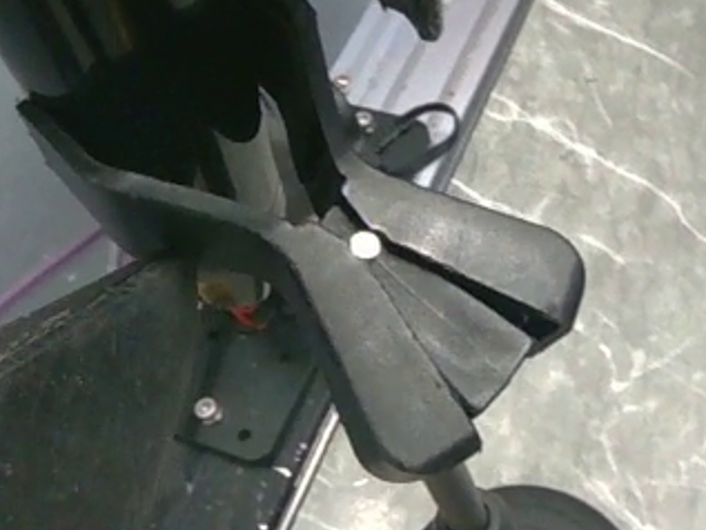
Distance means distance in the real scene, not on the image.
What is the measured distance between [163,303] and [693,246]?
1.238 ft

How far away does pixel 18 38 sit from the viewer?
0.138 m

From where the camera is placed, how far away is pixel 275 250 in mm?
140

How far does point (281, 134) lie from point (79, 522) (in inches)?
2.50

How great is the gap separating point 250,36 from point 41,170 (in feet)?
1.532

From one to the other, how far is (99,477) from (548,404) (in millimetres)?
344

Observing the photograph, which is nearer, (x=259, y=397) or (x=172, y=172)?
(x=172, y=172)

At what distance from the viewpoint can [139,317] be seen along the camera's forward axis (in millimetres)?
136

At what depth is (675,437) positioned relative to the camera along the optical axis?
0.423 m

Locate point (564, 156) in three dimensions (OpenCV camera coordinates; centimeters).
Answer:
(11.5, -5.8, 51.1)

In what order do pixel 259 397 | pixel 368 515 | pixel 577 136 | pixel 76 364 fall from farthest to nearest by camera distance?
pixel 577 136
pixel 259 397
pixel 368 515
pixel 76 364

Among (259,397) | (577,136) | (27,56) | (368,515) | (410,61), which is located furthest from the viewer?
(410,61)

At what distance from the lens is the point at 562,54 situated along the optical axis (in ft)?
1.793

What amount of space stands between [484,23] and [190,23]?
17.81 inches

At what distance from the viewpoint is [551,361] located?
1.496 ft

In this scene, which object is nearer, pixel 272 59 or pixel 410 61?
pixel 272 59

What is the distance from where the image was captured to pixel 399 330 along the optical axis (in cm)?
13.6

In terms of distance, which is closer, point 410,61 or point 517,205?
point 517,205

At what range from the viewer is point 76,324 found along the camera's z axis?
0.120 metres

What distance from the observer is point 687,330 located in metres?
0.446

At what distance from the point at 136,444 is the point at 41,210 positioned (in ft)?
1.509

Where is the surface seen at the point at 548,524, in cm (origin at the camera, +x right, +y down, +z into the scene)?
(8.3, 10.7, 40.8)

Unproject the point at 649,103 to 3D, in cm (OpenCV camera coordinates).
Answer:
(16.4, -8.9, 51.5)
